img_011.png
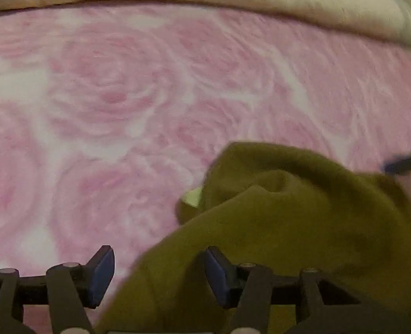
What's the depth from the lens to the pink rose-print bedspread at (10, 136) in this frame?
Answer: approximately 166 millimeters
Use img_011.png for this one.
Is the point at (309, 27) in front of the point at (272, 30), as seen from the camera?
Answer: no
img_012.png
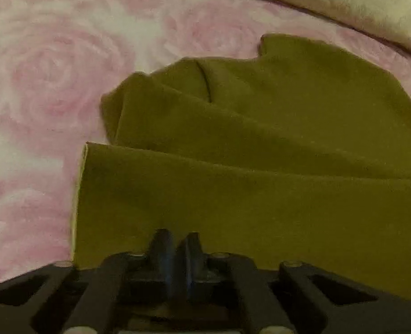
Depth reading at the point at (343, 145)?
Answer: approximately 254 millimeters
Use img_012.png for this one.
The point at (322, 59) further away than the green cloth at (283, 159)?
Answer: yes
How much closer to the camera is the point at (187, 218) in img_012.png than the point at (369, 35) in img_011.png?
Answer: 375 millimeters
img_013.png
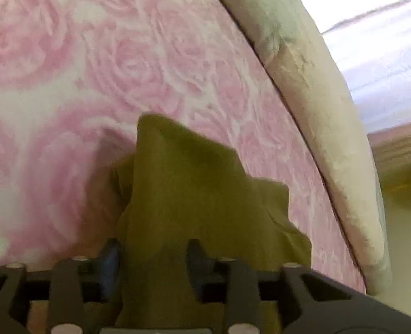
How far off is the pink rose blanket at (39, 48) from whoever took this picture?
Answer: approximately 177 millimeters
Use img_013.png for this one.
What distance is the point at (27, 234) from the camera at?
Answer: approximately 141 millimeters
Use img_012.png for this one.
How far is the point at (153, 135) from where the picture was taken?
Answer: approximately 178 millimeters
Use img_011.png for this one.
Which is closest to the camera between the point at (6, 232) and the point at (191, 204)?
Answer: the point at (6, 232)
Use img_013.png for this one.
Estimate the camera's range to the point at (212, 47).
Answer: approximately 419 millimeters
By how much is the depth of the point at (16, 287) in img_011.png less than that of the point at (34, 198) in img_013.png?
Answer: 80 millimeters
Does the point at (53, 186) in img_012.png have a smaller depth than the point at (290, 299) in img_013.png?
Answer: no
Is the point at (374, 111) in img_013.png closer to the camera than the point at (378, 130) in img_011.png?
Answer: no
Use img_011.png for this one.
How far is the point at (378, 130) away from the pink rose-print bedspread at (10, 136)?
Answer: approximately 440 millimeters
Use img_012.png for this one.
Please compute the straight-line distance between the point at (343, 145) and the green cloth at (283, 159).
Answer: approximately 76 millimeters
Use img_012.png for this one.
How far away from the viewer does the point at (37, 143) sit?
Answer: approximately 179 millimeters
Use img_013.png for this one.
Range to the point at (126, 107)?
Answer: approximately 237 millimeters
